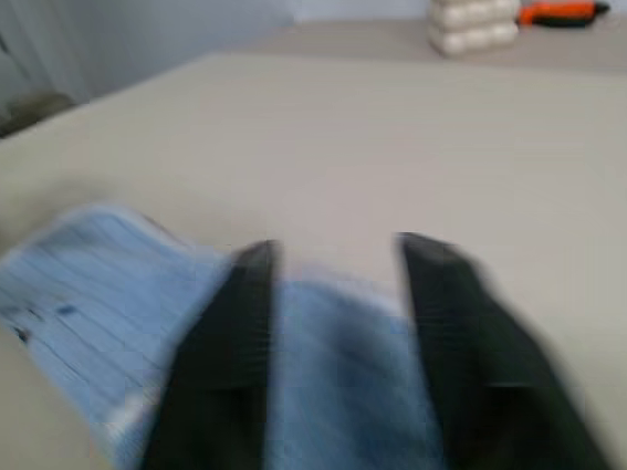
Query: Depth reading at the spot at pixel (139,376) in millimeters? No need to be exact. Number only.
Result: 186
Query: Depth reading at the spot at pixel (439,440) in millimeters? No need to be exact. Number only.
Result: 74
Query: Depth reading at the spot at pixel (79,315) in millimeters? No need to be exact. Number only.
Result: 226
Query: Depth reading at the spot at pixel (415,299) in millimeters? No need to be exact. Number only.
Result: 87
